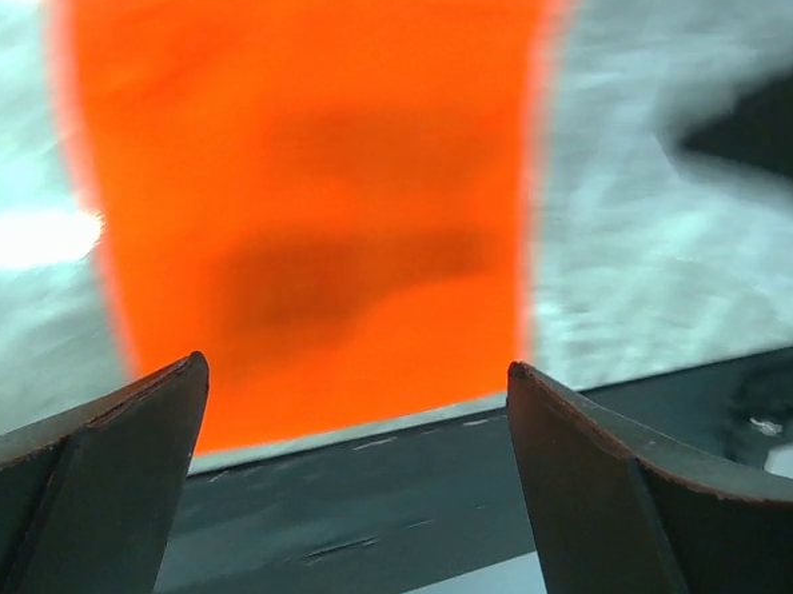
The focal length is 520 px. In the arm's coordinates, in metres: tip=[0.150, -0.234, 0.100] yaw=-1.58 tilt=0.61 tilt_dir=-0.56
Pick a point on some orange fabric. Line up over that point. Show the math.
Orange fabric: at (299, 155)
Where the gripper would land: (297, 283)
Offset right in the image ≈ 0.003 m
Offset up in the image ≈ 0.053 m
Image right, in the arm's axes = (cos(yaw), sin(yaw)) = (cos(-1.58), sin(-1.58)) = (-0.009, -1.000)
Image up, in the arm's axes = (-sin(yaw), cos(yaw)) = (1.000, -0.009)
Move = offset right · image right + offset up · image up = 0.003 · (-0.009, -1.000) + 0.053 · (1.000, -0.009) = (0.053, -0.003) m
New position = tip + move = (0.150, -0.234) + (0.053, -0.003) = (0.203, -0.237) m
Length of the move = √(0.053² + (-0.003)²) = 0.053 m
Lined up before the move (within 0.02 m)? 0.053 ≥ 0.02, so no
